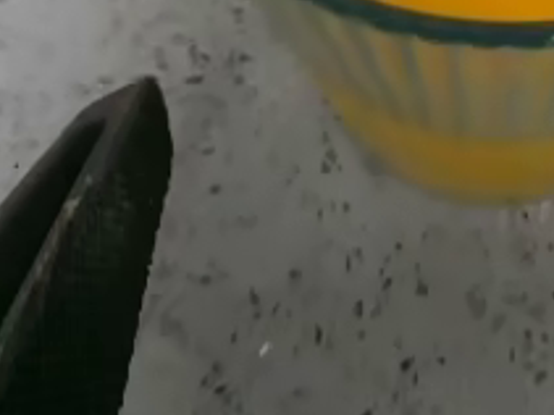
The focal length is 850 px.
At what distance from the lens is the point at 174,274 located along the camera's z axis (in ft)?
0.60

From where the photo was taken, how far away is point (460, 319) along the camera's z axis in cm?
16.9

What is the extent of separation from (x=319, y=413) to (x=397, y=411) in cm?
1.6

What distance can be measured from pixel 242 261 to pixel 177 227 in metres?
0.02

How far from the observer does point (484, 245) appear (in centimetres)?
17.1

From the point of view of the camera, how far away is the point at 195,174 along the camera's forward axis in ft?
0.62

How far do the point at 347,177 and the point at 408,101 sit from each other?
88 mm

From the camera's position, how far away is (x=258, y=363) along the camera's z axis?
0.18m

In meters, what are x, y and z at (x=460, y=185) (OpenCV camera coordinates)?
(0.033, -0.004, 0.147)

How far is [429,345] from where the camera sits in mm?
169

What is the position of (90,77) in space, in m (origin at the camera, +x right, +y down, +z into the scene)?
(-0.041, -0.029, 0.198)

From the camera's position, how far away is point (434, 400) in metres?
0.17

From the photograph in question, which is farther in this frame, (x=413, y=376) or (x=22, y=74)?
(x=22, y=74)

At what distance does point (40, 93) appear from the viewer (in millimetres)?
200

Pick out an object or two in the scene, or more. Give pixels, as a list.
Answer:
- cup (518, 87)
